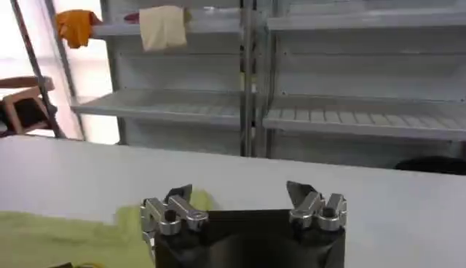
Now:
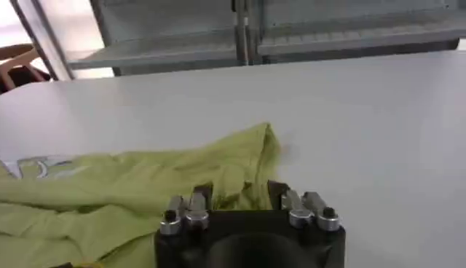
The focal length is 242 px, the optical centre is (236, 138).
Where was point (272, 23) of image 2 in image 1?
[282, 91]
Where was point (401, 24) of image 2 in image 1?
[414, 114]
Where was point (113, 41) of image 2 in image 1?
[123, 87]
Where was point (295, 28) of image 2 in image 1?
[305, 100]
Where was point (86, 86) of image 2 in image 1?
[66, 152]
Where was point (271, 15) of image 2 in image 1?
[282, 84]
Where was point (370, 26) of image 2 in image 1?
[381, 111]
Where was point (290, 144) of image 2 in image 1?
out of view
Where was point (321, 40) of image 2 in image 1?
[330, 121]
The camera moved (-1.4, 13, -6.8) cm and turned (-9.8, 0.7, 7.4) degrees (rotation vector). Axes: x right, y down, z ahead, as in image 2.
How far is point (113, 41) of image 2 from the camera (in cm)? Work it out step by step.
Same point in image 1: (123, 87)
Lens distortion: small
Without the rotation = (123, 87) rotated by (9.8, -0.7, -7.4) degrees = (105, 58)
Disparity in y = 58 − 41 = 17 px
Pixels from centre = 58 − 138 = -80 px
Depth = (focal length × move down − pixels from centre × move ahead) ÷ disparity = (242 × 13 − (-80) × (-6.8)) ÷ 17 = (3146 − 544) ÷ 17 = 2602 ÷ 17 = 153.1 cm
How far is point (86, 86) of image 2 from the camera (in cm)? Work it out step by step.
Same point in image 1: (66, 152)
Lens distortion: small
Without the rotation = (66, 152) rotated by (9.8, -0.7, -7.4) degrees = (63, 133)
Disparity in y = 133 − 86 = 47 px
Pixels from centre = 133 − 138 = -5 px
Depth = (focal length × move down − pixels from centre × move ahead) ÷ disparity = (242 × 13 − (-5) × (-6.8)) ÷ 47 = (3146 − 34) ÷ 47 = 3112 ÷ 47 = 66.2 cm
